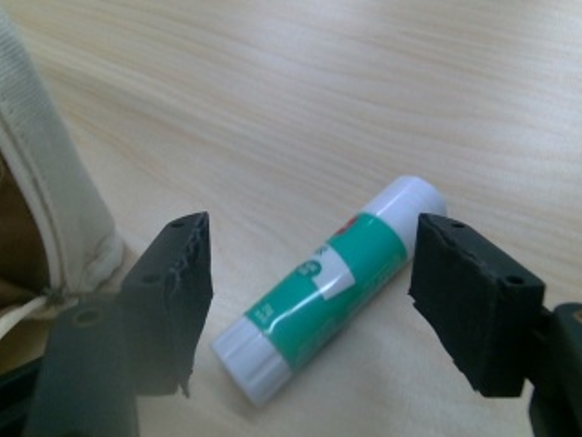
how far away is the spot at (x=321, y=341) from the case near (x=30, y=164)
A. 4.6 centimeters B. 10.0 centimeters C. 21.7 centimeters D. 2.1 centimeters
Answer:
B
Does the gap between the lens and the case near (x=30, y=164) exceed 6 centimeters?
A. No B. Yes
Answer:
B
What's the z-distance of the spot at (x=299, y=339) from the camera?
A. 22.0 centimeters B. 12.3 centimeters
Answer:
B
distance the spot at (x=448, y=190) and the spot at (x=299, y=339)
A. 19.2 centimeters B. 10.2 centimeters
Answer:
B
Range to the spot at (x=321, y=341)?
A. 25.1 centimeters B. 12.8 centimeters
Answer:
B
